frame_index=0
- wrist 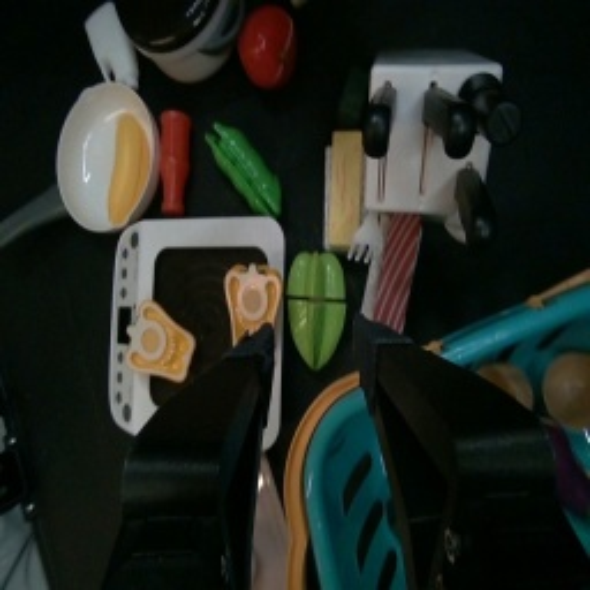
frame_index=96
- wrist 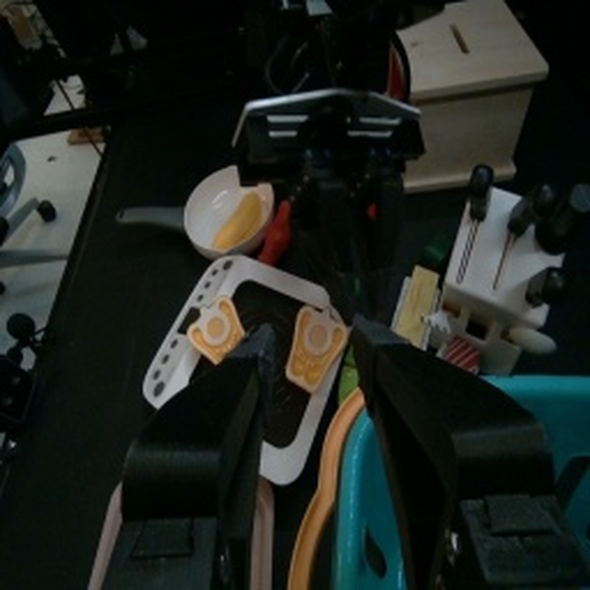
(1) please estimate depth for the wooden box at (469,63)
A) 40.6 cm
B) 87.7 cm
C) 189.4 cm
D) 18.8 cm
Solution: A)
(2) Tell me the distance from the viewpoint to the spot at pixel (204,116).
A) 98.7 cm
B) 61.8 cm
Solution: B)
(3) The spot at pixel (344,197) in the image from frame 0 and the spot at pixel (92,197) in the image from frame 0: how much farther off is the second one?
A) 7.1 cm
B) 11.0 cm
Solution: A)
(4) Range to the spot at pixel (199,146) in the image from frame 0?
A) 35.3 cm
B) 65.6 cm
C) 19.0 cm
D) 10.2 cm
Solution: A)
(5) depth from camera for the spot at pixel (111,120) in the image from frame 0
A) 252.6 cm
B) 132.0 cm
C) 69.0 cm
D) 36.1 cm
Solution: D)
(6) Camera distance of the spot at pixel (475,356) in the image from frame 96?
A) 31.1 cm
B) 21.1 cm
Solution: A)
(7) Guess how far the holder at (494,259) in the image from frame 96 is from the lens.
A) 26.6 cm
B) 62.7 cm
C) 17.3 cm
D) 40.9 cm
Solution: A)
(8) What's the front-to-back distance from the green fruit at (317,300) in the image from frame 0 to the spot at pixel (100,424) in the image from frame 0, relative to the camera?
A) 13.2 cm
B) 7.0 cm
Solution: B)
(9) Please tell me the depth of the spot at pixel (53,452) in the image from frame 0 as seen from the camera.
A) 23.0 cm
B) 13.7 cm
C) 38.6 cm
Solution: C)
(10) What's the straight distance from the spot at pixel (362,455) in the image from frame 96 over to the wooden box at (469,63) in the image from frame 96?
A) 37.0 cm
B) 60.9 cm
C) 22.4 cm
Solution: A)
